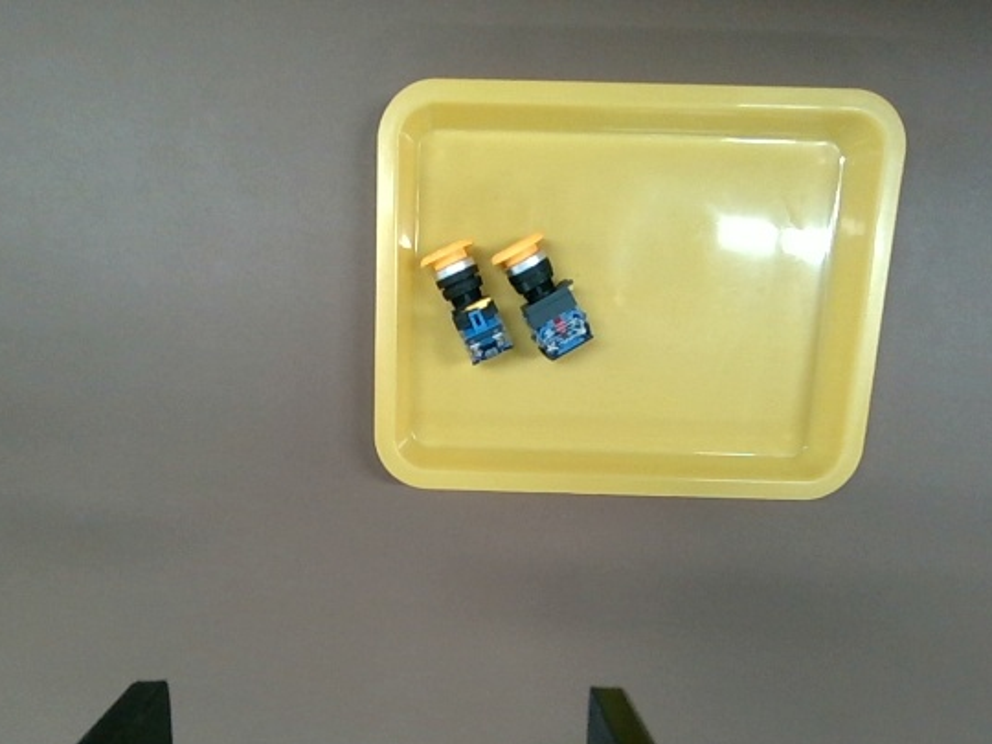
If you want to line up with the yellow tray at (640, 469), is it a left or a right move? right
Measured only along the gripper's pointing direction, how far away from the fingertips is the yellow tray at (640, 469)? around 33.2 cm
